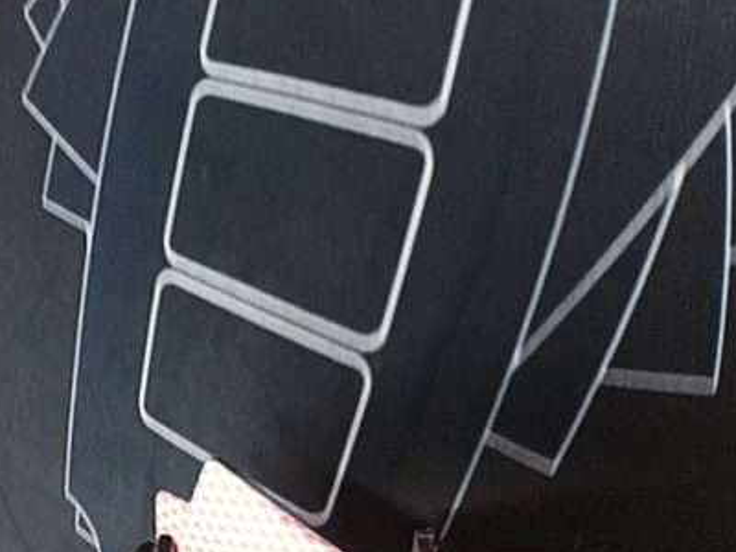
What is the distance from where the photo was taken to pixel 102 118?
116 mm

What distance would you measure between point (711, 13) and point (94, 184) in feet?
0.372

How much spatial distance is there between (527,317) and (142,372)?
7.6 centimetres

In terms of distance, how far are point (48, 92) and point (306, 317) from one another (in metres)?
0.078

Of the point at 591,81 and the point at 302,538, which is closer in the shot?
the point at 591,81

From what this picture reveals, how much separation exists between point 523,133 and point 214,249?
56 mm

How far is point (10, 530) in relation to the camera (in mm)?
156

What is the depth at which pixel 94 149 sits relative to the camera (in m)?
0.117

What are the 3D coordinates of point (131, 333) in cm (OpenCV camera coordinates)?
(-4.7, 1.2, 12.0)

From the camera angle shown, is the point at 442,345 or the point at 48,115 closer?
the point at 442,345

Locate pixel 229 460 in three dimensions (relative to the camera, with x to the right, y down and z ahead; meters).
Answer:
(-0.026, 0.035, 0.113)

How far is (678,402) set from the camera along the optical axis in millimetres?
79

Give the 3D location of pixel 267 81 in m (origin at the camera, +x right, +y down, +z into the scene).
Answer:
(-0.016, -0.032, 0.099)

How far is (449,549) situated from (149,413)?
6.6 centimetres

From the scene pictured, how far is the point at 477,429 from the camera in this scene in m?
0.092

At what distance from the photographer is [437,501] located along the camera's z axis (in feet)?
0.316

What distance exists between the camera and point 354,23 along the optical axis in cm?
9.1

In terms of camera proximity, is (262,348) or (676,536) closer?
(676,536)

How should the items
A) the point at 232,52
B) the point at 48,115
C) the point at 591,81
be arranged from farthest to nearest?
the point at 48,115, the point at 232,52, the point at 591,81

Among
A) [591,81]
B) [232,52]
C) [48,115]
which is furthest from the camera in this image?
[48,115]

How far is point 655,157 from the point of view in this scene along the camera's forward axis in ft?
0.250

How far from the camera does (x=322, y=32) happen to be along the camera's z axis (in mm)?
93

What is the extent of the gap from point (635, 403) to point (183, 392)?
0.080 meters
